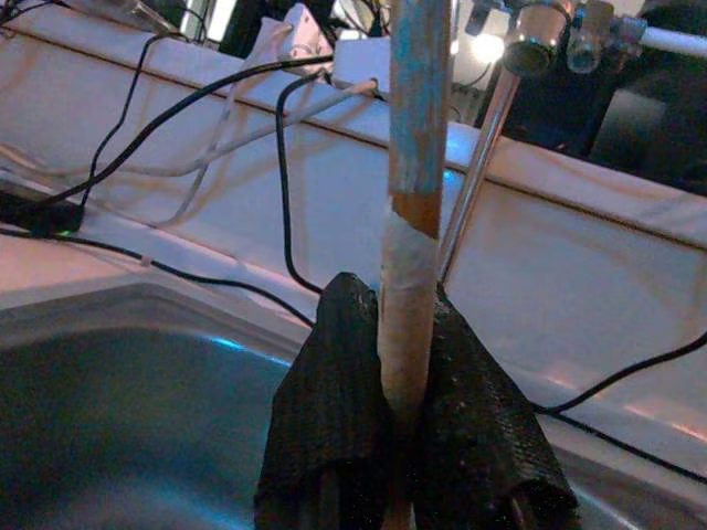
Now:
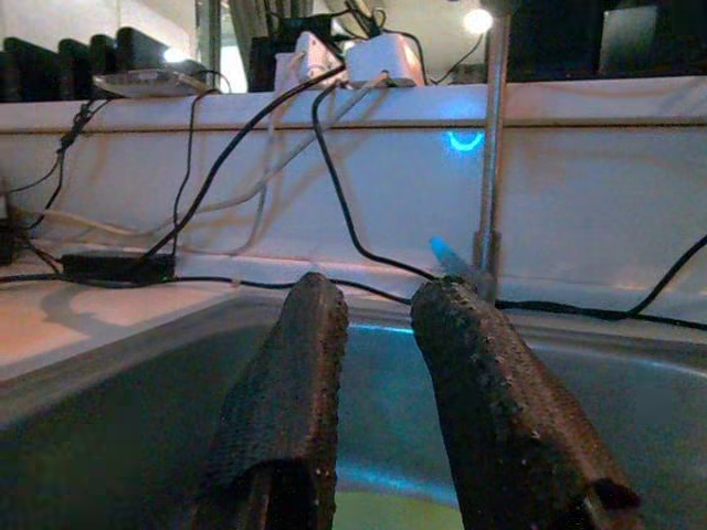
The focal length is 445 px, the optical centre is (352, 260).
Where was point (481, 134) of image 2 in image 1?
[458, 179]
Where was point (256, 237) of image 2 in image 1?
[184, 215]
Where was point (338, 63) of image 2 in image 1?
[329, 51]
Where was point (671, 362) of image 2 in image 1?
[581, 486]
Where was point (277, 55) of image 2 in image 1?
[264, 19]
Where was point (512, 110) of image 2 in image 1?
[496, 166]
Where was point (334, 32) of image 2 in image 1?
[333, 14]
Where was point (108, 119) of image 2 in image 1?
[42, 25]
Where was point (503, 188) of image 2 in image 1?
[464, 243]
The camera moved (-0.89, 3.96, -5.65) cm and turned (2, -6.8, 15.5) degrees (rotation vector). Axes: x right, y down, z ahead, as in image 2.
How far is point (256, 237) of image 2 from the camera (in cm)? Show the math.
Same point in image 1: (184, 215)
Lens distortion: small
Without the rotation = (184, 215) rotated by (-2, 6.8, -15.5) degrees = (238, 270)
Disparity in y = 270 − 237 = 33 px
Pixels from centre = 270 − 260 = 10 px
Depth = (focal length × move down − pixels from centre × move ahead) ÷ disparity = (445 × 3.96 − 10 × (-5.65)) ÷ 33 = (1762.2 − (-56.5)) ÷ 33 = 1818.7 ÷ 33 = 55.1 cm
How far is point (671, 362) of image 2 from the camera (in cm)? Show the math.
Same point in image 1: (581, 486)
Lens distortion: small
Without the rotation = (581, 486) rotated by (-2, 6.8, -15.5) degrees = (718, 441)
Disparity in y = 441 − 362 = 79 px
Pixels from centre = 441 − 260 = 181 px
Depth = (focal length × move down − pixels from centre × move ahead) ÷ disparity = (445 × 3.96 − 181 × (-5.65)) ÷ 79 = (1762.2 − (-1022.65)) ÷ 79 = 2784.85 ÷ 79 = 35.3 cm
